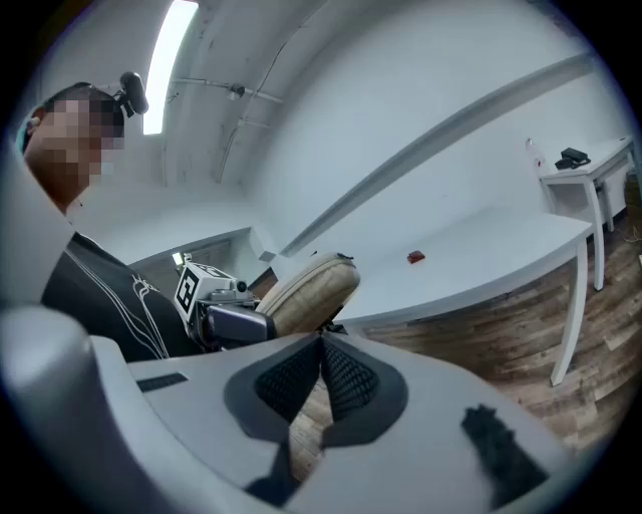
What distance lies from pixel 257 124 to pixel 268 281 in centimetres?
269.4

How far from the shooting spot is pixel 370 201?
1.36 meters

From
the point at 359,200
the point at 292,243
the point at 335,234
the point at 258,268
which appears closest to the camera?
the point at 359,200

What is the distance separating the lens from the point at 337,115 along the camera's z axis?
43.85 inches

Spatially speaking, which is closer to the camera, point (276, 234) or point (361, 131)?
point (361, 131)

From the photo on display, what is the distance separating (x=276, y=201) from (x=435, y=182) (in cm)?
183.4

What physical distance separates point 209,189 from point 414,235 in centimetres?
289.2

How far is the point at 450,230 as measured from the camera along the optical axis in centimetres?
88.5

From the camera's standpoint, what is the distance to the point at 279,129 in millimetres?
1528

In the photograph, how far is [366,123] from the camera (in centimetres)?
100.9

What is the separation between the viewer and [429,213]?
1.09 m

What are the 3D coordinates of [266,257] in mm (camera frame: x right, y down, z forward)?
(-905, 12, 2384)

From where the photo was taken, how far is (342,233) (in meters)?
1.67

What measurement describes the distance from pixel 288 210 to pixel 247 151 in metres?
1.20

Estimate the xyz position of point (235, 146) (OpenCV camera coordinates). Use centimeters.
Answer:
(-120.9, -154.6, 166.7)

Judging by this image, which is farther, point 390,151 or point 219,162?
point 219,162

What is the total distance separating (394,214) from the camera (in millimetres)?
1271

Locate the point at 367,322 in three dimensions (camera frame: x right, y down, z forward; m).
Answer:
(0.172, 0.248, 0.530)

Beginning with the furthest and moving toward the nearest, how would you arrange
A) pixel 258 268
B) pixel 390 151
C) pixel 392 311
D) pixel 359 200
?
pixel 258 268 → pixel 359 200 → pixel 390 151 → pixel 392 311

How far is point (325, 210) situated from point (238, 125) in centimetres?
155.7

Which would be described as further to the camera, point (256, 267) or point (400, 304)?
point (256, 267)

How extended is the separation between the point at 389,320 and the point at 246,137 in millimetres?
2530

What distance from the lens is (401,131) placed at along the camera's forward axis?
879 mm
